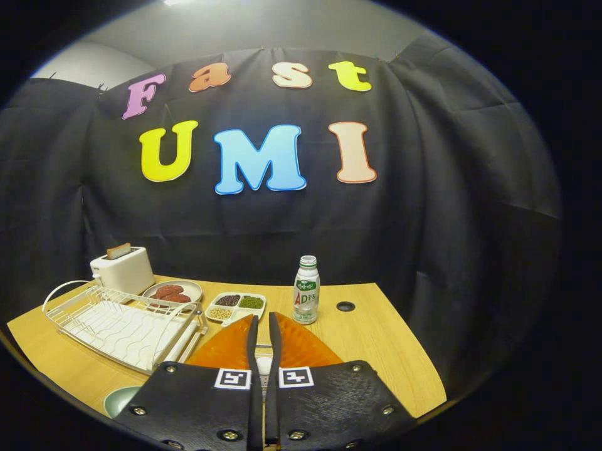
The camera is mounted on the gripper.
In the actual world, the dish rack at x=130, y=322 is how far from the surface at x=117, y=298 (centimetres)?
12.5 centimetres.

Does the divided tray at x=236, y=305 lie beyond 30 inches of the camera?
No.

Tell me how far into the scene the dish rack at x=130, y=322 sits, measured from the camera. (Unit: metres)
0.323 metres.

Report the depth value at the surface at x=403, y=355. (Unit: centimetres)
30.5 centimetres.

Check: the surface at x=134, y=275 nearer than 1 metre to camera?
Yes.

